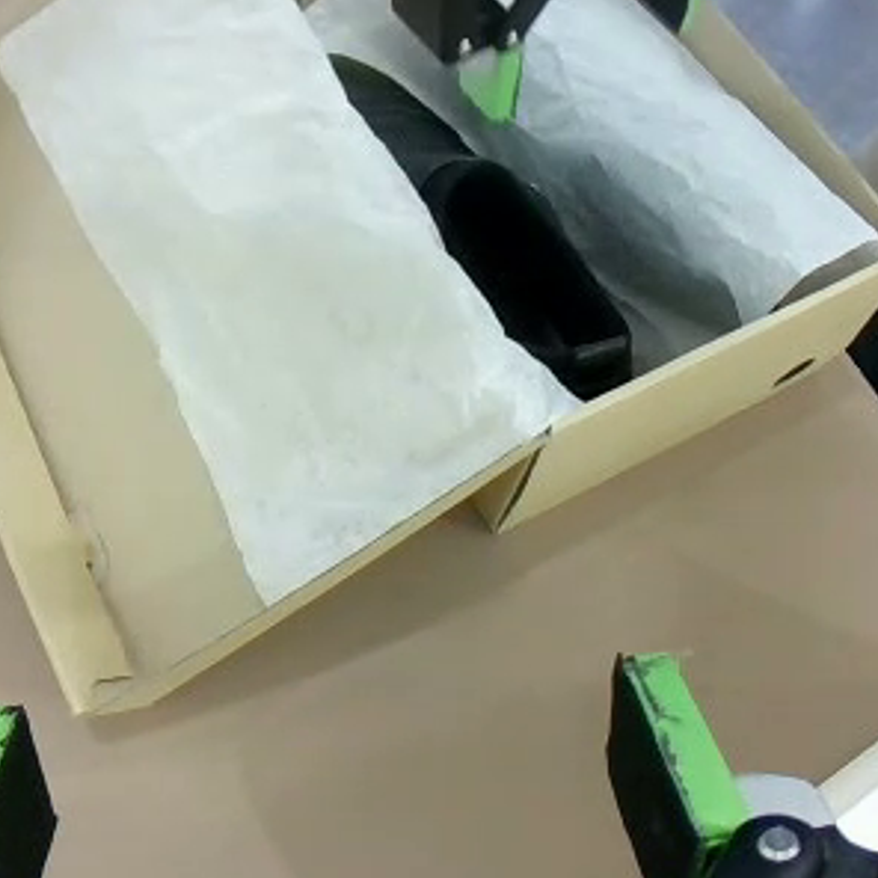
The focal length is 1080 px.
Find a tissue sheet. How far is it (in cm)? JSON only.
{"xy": [342, 369], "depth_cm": 42.8}
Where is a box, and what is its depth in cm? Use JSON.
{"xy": [90, 473], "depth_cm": 49.7}
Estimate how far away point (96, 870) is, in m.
0.424
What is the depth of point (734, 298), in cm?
47.8
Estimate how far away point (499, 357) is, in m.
0.401
